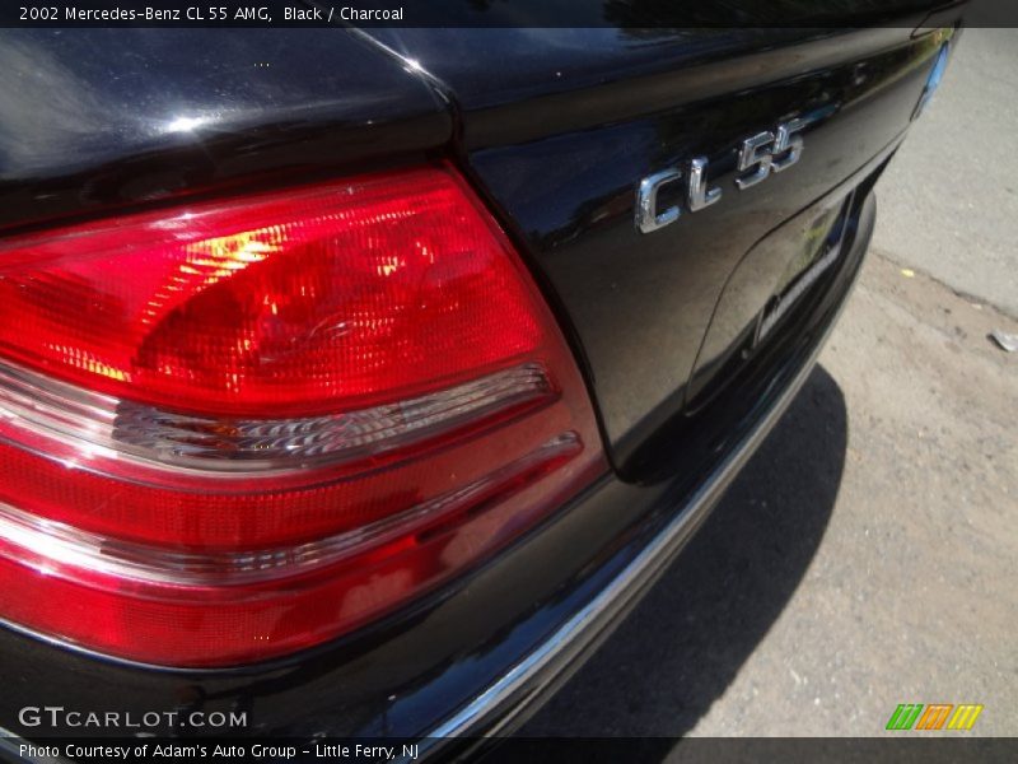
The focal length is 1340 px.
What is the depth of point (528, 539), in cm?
103.2
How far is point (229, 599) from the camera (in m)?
0.90
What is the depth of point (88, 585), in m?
0.89
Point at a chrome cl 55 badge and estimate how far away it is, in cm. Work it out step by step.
Pixel: (696, 182)
Edges: (636, 213), (808, 122)
Size in the image = √((808 − 636)² + (213 − 122)²) = 195 px
Real size ≈ 15.0 cm
Distance = focal length × real size ÷ size in the image = 1340 × 15.0 ÷ 195 = 103.1 cm
